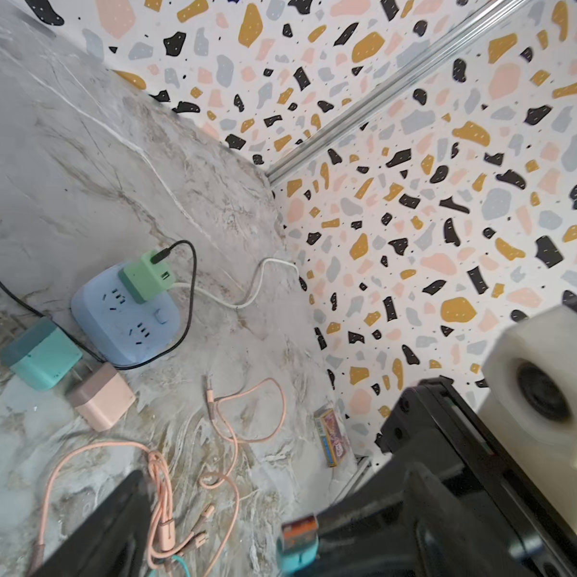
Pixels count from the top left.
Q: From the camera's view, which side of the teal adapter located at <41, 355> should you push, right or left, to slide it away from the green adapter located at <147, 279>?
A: right
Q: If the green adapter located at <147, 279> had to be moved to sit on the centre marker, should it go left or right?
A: right
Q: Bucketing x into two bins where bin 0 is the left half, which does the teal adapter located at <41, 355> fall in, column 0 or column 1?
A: column 0
